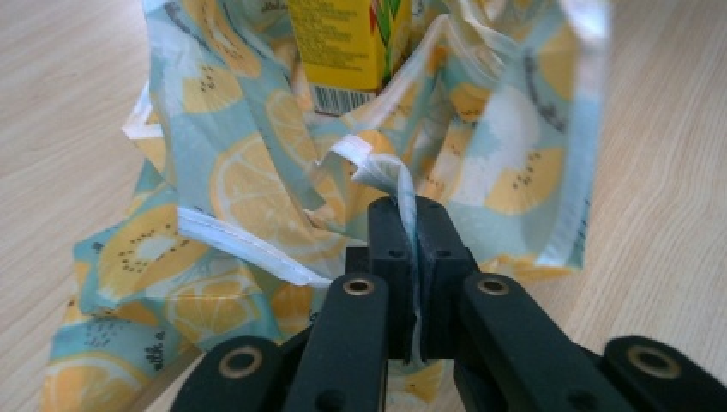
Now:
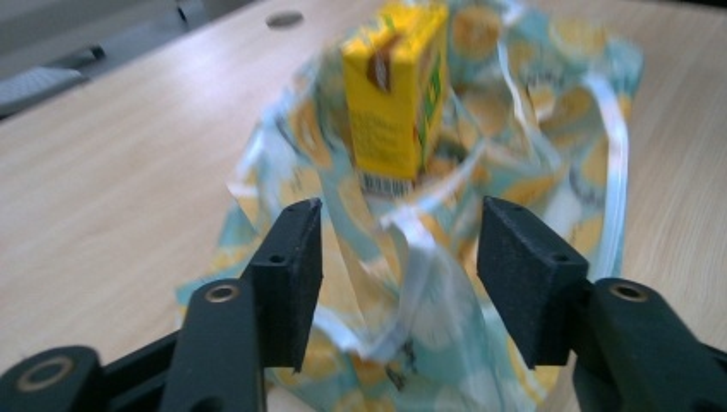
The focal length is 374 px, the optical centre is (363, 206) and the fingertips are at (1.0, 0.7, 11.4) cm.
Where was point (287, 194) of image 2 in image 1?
[196, 101]
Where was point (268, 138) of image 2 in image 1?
[156, 27]
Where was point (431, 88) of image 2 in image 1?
out of view
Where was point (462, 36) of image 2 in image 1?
out of view
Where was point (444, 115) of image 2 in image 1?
[413, 7]
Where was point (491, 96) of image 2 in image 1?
out of view
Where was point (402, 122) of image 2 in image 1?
[355, 8]
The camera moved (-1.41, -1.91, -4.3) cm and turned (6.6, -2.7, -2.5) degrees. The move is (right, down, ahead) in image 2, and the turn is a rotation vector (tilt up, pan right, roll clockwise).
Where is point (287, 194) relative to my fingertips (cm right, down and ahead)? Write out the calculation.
Same point in image 1: (196, 101)
Lens distortion: small
Without the rotation = (196, 101) rotated by (-6.6, 2.7, 2.5) degrees = (224, 141)
Shift in x = 224 - 287 = -63 px
Pixels from centre = 224 - 363 = -139 px
Depth = (focal length × move right - pixels from centre × move ahead) / shift = (374 × (-1.41) - (-139) × (-4.3)) / (-63) = (-527.34 - 597.7) / (-63) = -1125.04 / (-63) = 17.9 cm
Right of the camera = (x - centre x) × depth / focal length = (287 - 363) × 17.9 / 374 = -3.6 cm
Down from the camera = (y - centre y) × depth / focal length = (194 - 206) × 17.9 / 374 = -0.6 cm
Offset = (right, down, depth) - fingertips = (-3.6, -0.6, 17.9) - (1.0, 0.7, 11.4) = (-4.6, -1.3, 6.5) cm
If I closed now, would that point be between the fingertips? no
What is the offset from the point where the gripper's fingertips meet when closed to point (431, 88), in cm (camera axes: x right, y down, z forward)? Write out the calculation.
Same point in image 1: out of view, so can't triangulate
Depth by eye ≈ 22.0 cm
Right of the camera = (x - centre x) × depth / focal length = (431 - 363) × 22.0 / 374 = 4.0 cm
Down from the camera = (y - centre y) × depth / focal length = (88 - 206) × 22.0 / 374 = -6.9 cm
Offset = (right, down, depth) - fingertips = (4.0, -6.9, 22.0) - (1.0, 0.7, 11.4) = (3.0, -7.6, 10.6) cm
If I closed now, would that point be between the fingertips? no
